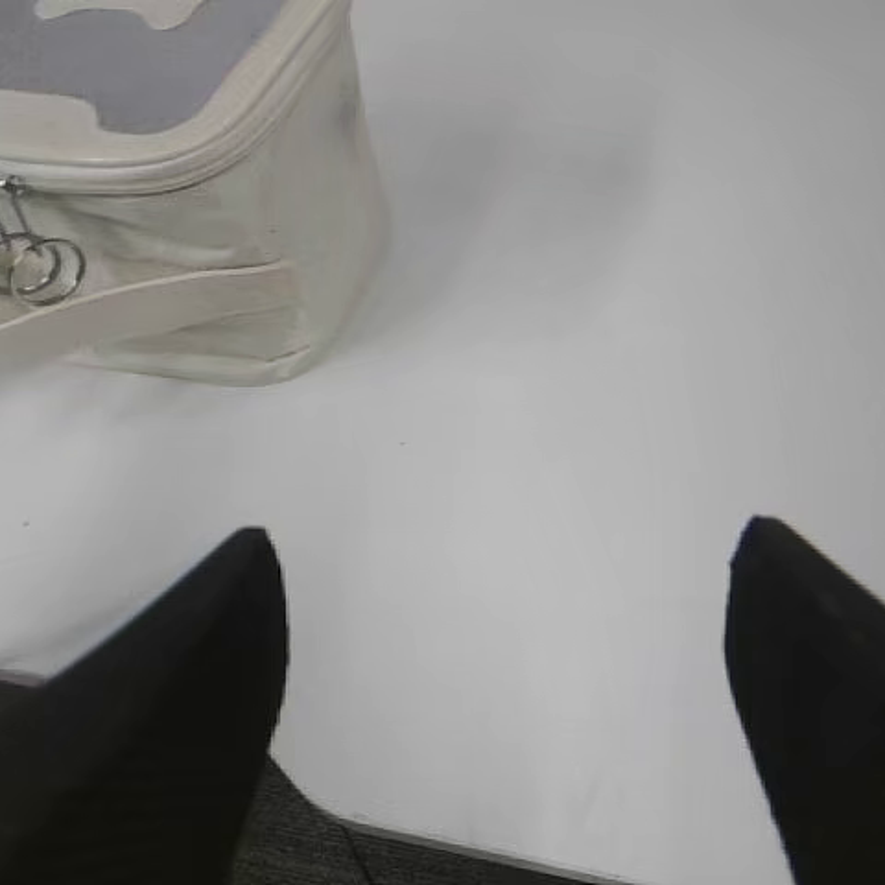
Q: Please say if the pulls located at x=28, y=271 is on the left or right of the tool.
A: left
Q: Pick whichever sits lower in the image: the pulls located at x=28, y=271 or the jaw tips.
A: the jaw tips
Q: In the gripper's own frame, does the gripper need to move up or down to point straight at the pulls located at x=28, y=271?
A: down
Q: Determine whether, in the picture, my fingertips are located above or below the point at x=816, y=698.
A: above
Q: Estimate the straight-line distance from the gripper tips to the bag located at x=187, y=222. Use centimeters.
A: 26.2 centimetres
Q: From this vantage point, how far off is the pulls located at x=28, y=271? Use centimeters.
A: 35.7 centimetres
